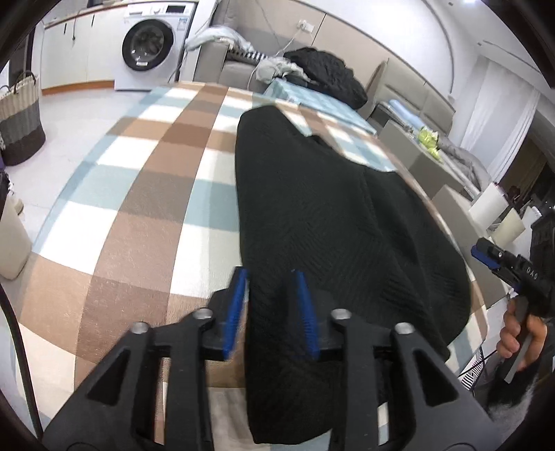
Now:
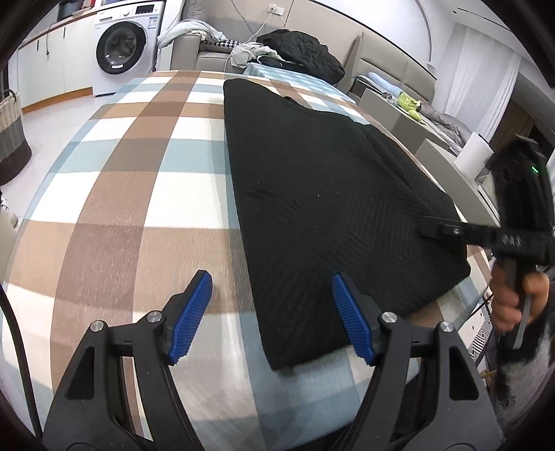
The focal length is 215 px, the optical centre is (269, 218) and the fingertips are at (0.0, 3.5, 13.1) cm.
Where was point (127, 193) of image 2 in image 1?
[147, 245]
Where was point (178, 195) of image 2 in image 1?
[201, 257]
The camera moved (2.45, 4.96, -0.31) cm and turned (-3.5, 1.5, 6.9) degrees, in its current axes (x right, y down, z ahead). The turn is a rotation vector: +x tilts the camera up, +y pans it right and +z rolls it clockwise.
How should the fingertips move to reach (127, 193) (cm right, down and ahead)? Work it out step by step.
Same point in image 1: (147, 245)
Lens distortion: too large to triangulate
Estimated depth: about 16.3 cm
Right of the camera: about -12.9 cm
Down from the camera: about -2.3 cm
From the fingertips = (right, down, depth) - fingertips = (-12.9, -2.3, 16.3) - (0.0, 3.5, 13.1) = (-12.9, -5.8, 3.2) cm
Would closing now pinch that exact spot? no
